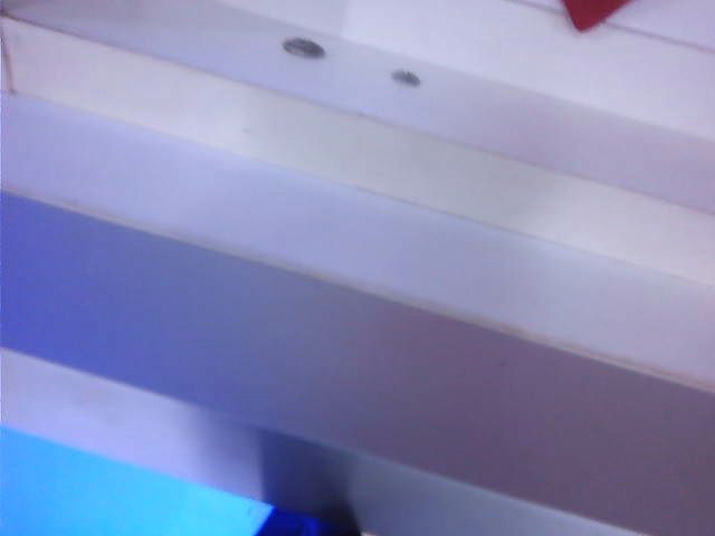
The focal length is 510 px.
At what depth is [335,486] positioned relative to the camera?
8.0 centimetres
